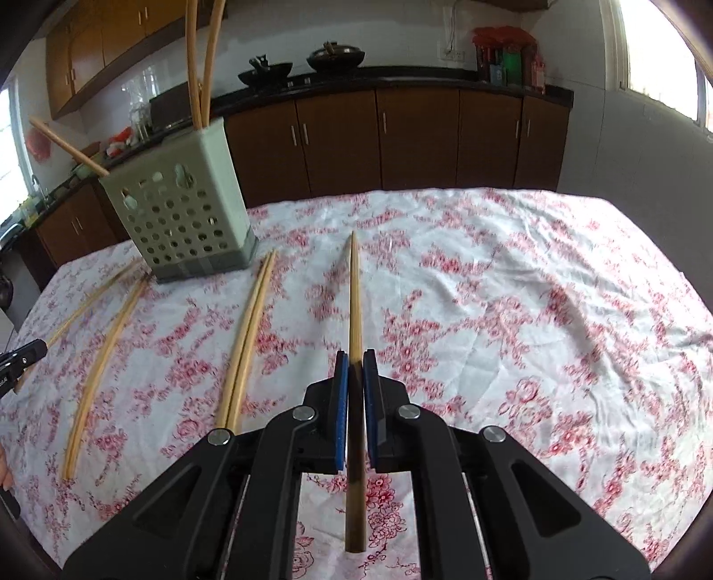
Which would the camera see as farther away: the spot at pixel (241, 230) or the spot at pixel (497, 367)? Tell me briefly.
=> I think the spot at pixel (241, 230).
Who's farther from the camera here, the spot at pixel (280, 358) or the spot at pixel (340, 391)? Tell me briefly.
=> The spot at pixel (280, 358) is the farther one.
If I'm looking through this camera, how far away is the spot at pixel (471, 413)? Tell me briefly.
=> That's 139 mm.
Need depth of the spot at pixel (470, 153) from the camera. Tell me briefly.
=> About 1245 mm from the camera.
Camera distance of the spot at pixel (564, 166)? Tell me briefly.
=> 1210 mm or so.
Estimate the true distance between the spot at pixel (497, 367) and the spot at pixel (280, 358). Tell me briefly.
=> Estimated: 146 mm.
